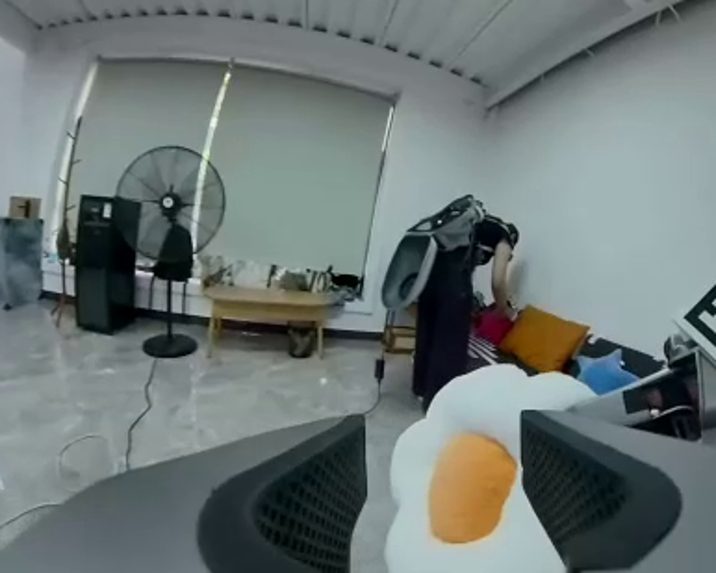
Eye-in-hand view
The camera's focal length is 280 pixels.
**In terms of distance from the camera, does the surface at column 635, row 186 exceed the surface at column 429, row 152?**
no

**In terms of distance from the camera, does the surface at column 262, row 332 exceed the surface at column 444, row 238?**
yes

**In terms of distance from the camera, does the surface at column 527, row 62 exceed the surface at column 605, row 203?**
yes

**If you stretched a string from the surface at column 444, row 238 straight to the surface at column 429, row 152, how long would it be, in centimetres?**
161

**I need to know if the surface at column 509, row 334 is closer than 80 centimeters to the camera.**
no

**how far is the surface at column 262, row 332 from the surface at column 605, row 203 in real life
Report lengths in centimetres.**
285

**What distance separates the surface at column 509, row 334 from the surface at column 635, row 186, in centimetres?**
121

